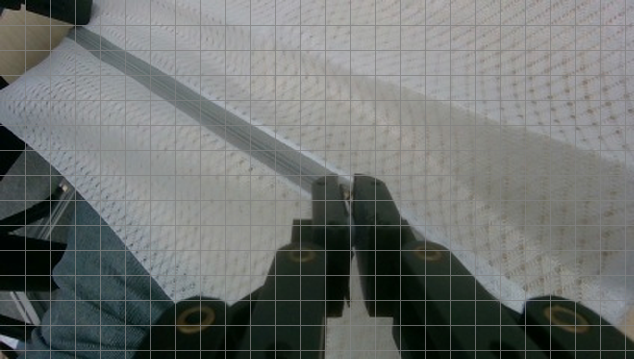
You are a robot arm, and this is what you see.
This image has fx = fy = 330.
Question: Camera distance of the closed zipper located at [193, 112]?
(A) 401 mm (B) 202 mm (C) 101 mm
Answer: (B) 202 mm

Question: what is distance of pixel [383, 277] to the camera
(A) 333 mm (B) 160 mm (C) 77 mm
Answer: (C) 77 mm

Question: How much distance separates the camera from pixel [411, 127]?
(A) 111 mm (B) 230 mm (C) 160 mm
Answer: (C) 160 mm

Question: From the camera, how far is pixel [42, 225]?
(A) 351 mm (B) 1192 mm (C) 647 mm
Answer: (B) 1192 mm

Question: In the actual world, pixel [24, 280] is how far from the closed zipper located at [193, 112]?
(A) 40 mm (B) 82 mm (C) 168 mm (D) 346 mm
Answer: (D) 346 mm

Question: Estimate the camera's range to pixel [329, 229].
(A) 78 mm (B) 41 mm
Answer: (A) 78 mm

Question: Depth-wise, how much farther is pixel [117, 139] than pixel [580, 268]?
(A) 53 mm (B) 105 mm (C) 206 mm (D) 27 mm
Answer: (B) 105 mm

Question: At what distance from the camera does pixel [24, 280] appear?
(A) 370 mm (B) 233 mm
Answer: (A) 370 mm

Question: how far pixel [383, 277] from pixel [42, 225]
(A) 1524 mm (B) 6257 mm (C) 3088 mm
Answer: (A) 1524 mm

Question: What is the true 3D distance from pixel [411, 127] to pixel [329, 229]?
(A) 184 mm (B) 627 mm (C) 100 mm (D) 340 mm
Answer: (C) 100 mm

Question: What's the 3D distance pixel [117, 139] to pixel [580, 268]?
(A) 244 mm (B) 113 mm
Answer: (A) 244 mm

